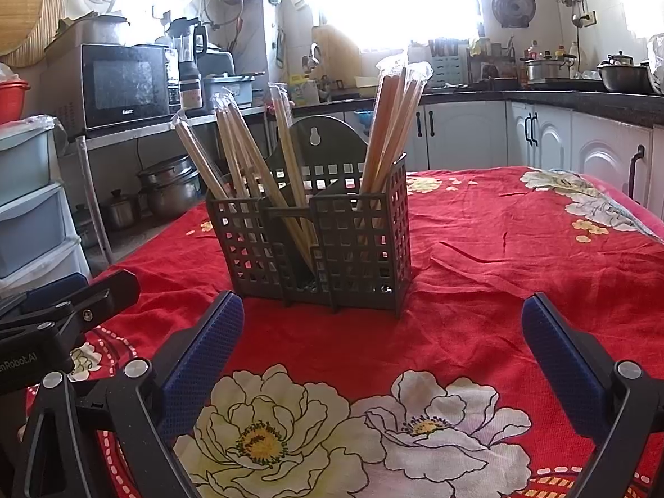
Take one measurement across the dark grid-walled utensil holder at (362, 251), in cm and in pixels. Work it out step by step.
Physical span ~ 17.5 cm
Edge pixels: (303, 302), (319, 116)
Apparent span = sqrt((319 - 303)**2 + (302 - 116)**2) = 187 px
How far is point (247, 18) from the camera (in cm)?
185.5
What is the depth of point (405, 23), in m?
2.136
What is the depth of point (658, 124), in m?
0.422
